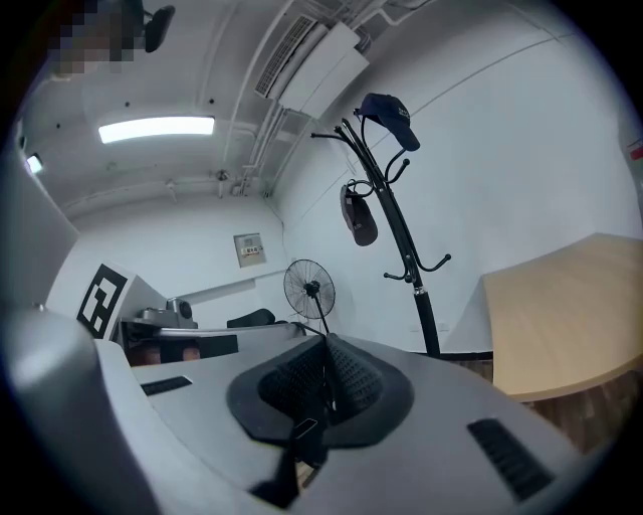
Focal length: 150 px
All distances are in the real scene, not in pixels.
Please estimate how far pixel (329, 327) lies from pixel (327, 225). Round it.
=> Roughly 5 feet
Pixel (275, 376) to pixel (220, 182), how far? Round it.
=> Roughly 9 feet
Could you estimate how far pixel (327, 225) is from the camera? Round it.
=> Roughly 7 feet
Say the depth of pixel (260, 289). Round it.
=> Roughly 8 feet
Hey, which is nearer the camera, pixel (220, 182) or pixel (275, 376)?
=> Pixel (275, 376)
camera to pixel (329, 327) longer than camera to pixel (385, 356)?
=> Yes
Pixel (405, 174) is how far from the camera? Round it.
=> Roughly 4 feet
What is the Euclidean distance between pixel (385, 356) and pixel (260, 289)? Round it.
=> Roughly 9 feet
